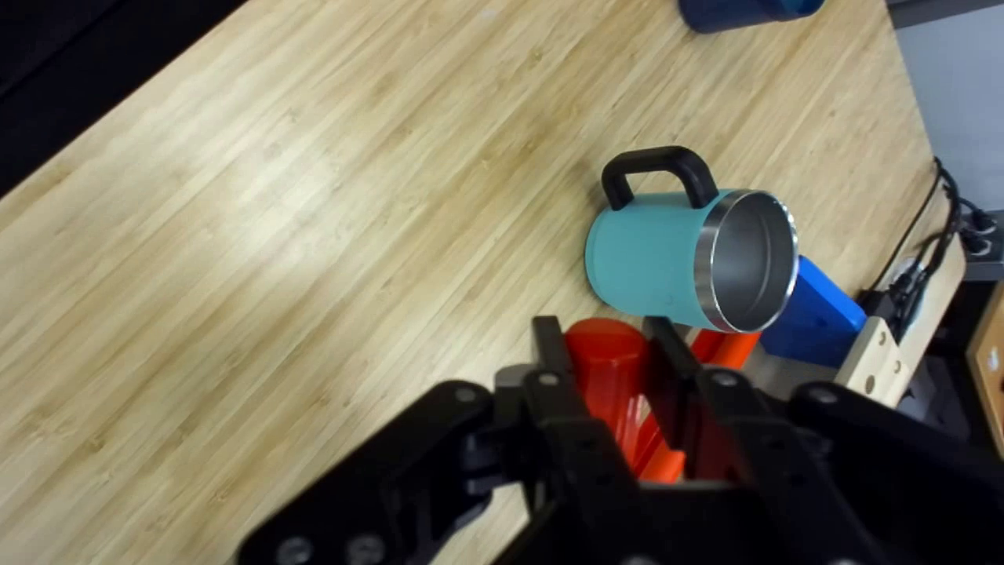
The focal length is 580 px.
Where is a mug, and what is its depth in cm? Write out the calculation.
Location: (692, 252)
Endpoints: (596, 218), (797, 258)
Size in the image = √((797 - 596)² + (258 - 218)²) = 205 px
Actual size ≈ 13.9 cm
Distance = focal length · actual size / size in the image = 580 · 13.9 / 205 = 39.3 cm
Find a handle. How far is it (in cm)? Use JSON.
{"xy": [674, 159], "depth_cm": 35.7}
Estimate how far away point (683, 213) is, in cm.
37.6
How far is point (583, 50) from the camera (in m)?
0.41
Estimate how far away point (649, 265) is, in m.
0.39
